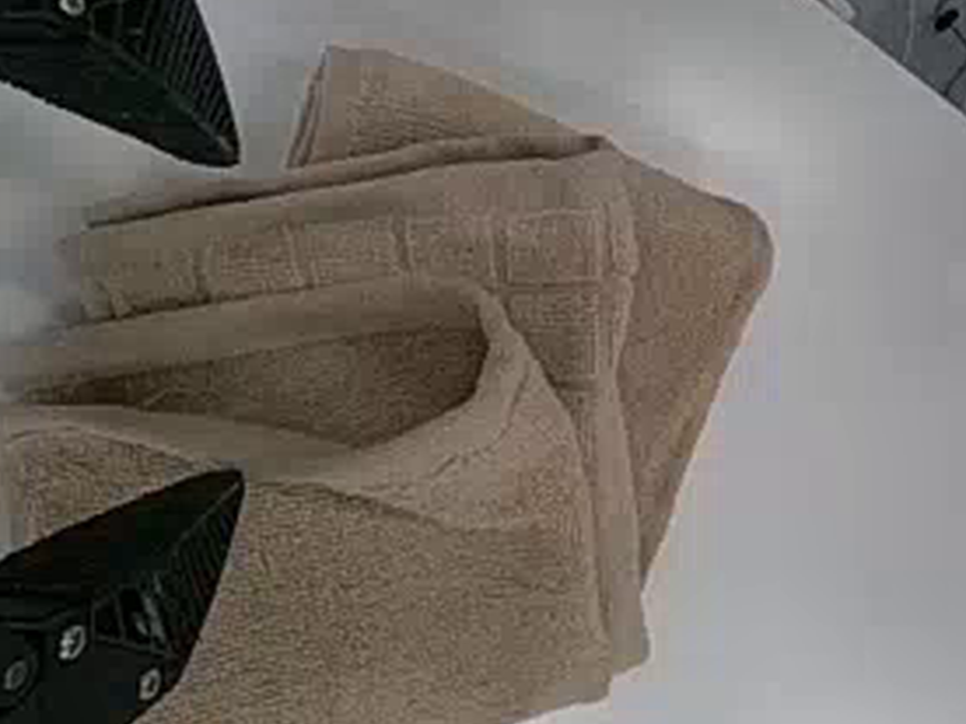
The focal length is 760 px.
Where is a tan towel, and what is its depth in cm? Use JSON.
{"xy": [453, 596], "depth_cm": 25.0}
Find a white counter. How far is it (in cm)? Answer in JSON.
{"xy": [929, 424], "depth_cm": 39.9}
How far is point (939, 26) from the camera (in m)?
1.497
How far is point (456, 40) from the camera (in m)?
0.252
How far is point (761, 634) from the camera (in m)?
0.372
